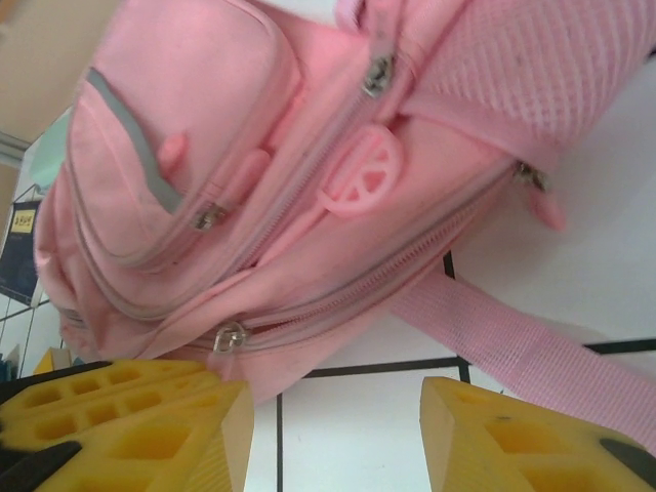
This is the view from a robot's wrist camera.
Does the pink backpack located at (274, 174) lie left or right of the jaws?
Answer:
left
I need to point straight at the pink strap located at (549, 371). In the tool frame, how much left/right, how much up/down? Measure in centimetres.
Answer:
right 7.3 / down 2.6
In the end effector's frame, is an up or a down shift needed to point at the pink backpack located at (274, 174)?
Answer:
up
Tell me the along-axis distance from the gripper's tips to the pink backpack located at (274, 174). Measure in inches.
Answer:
3.6
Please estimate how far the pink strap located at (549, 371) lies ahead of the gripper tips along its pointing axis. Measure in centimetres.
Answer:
3.6
